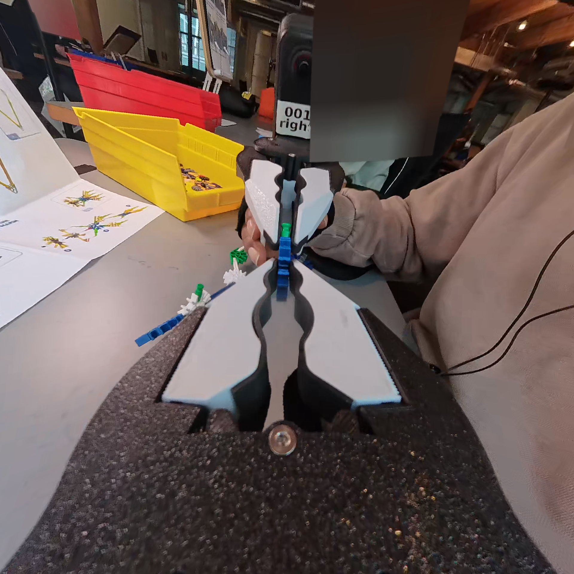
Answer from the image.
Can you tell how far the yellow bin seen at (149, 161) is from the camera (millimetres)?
370 millimetres.
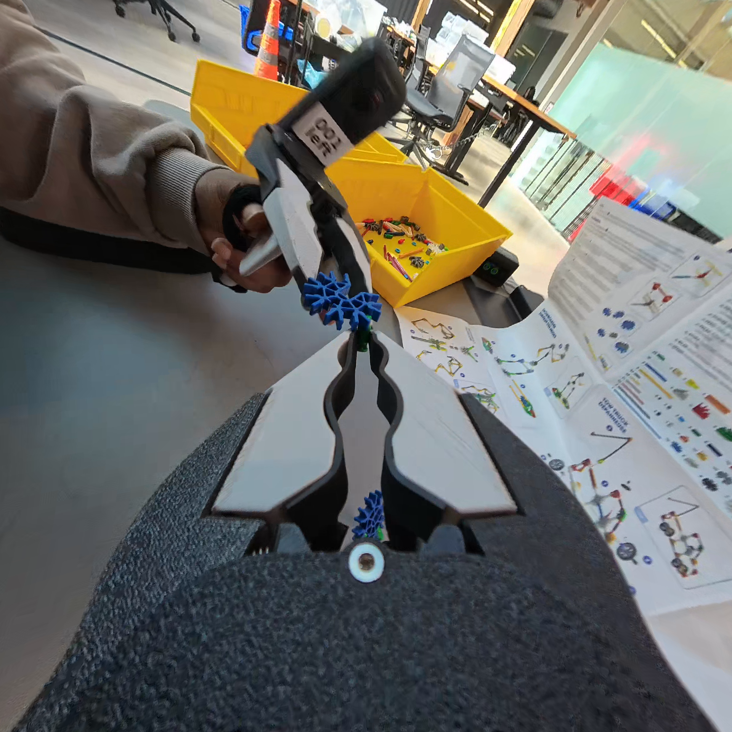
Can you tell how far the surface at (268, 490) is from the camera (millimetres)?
68 millimetres.
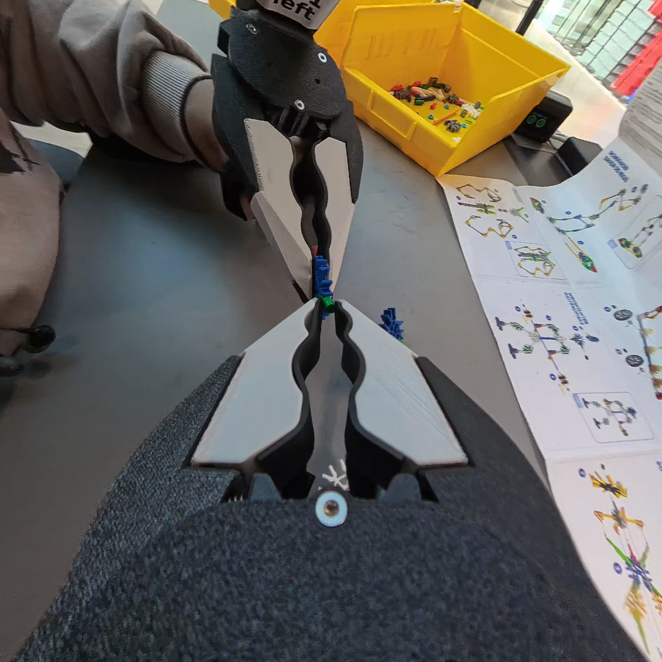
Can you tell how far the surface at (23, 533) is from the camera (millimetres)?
145 millimetres.
